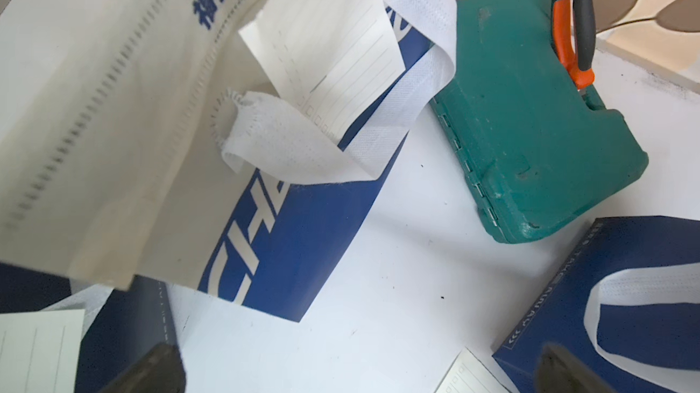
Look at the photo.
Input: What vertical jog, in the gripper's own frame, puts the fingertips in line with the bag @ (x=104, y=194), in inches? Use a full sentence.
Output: The up/down offset of the bag @ (x=104, y=194) from the tool axis, in the gripper's own frame, is 1.7 inches up.
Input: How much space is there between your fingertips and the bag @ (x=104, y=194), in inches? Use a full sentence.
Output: From the end effector fingertips to the bag @ (x=104, y=194) it is 2.9 inches.
